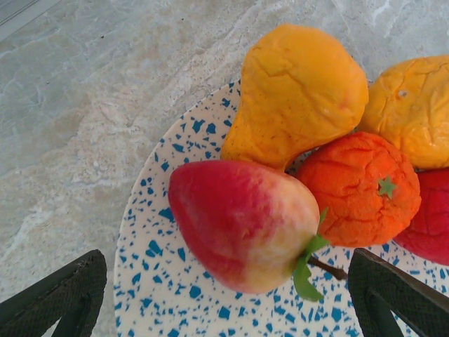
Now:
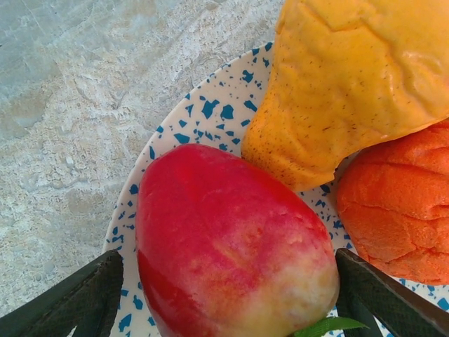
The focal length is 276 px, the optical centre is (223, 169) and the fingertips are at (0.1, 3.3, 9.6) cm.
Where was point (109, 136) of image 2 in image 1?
[124, 146]
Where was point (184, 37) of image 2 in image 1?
[180, 74]
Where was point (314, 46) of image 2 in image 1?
[261, 85]
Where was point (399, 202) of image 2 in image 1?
[324, 186]
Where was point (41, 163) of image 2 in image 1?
[75, 166]
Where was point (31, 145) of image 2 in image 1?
[69, 153]
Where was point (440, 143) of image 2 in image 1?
[350, 146]
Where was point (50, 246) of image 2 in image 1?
[81, 226]
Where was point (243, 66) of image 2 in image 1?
[222, 95]
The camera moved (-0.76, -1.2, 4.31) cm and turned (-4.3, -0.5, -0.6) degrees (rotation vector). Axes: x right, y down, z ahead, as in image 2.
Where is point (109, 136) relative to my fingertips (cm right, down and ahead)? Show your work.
Match in image 1: (124, 146)
Lens distortion: small
Corrected for the turn = (124, 146) rotated by (4.3, 0.5, 0.6) degrees = (126, 124)
Shift in x = 126 - 109 = 17 px
Pixels from centre = 126 - 223 = -97 px
Depth = (focal length × move right - pixels from centre × move ahead) / shift = (276 × (-0.76) - (-97) × 4.31) / 17 = (-209.76 - (-418.07)) / 17 = 208.31 / 17 = 12.3 cm
Right of the camera = (x - centre x) × depth / focal length = (109 - 223) × 12.3 / 276 = -5.1 cm
Down from the camera = (y - centre y) × depth / focal length = (136 - 169) × 12.3 / 276 = -1.5 cm
From the fingertips = (right, down, depth) - fingertips = (-5.1, -1.5, 12.3) - (0.1, 3.3, 9.6) = (-5.2, -4.8, 2.7) cm
Between the fingers? no
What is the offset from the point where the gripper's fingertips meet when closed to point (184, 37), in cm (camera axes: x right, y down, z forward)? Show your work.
Match in image 1: (180, 74)
Lens distortion: small
Corrected for the turn = (180, 74) rotated by (4.3, 0.5, 0.6) degrees = (182, 50)
Shift in y = 50 - 37 = 13 px
Pixels from centre = 50 - 169 = -119 px
Depth = (focal length × move down - pixels from centre × move ahead) / shift = (276 × (-1.2) - (-119) × 4.31) / 13 = (-331.2 - (-512.89)) / 13 = 181.69 / 13 = 14.0 cm
Right of the camera = (x - centre x) × depth / focal length = (184 - 223) × 14.0 / 276 = -2.0 cm
Down from the camera = (y - centre y) × depth / focal length = (37 - 169) × 14.0 / 276 = -6.7 cm
From the fingertips = (right, down, depth) - fingertips = (-2.0, -6.7, 14.0) - (0.1, 3.3, 9.6) = (-2.1, -10.0, 4.4) cm
Between the fingers? no
